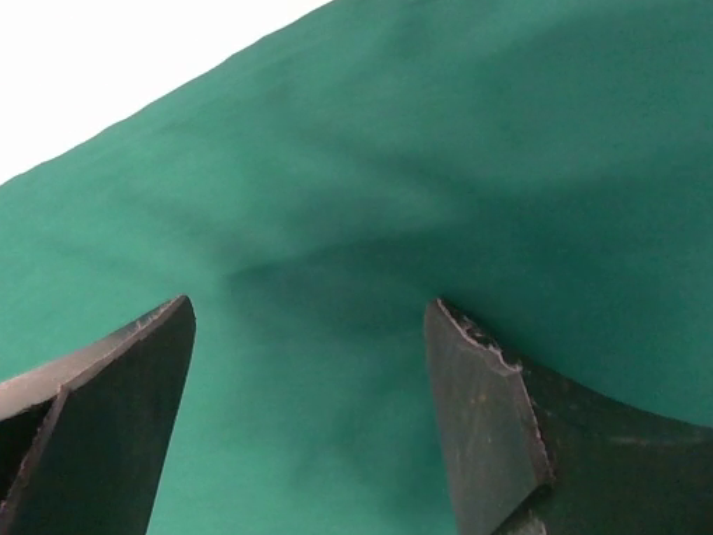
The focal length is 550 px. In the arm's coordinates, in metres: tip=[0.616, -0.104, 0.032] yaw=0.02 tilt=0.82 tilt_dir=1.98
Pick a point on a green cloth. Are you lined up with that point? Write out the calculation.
Green cloth: pixel (523, 129)
Where the gripper would land, going straight down: (327, 301)
Gap right in the picture ≈ 0.052 m
Gap up in the picture ≈ 0.048 m
Picture right, in the arm's axes = (cos(yaw), sin(yaw)) = (cos(0.02), sin(0.02)) = (1.000, 0.020)
Picture up, in the arm's axes = (-sin(yaw), cos(yaw)) = (-0.020, 1.000)
Move = gap right × picture right + gap up × picture up = 0.052 × (1.000, 0.020) + 0.048 × (-0.020, 1.000) = (0.051, 0.049) m
New position = tip + move = (0.616, -0.104) + (0.051, 0.049) = (0.667, -0.055) m
Distance to move = √(0.051² + 0.049²) = 0.071 m
Lined up (within 0.02 m)? 0.071 ≥ 0.02, so no
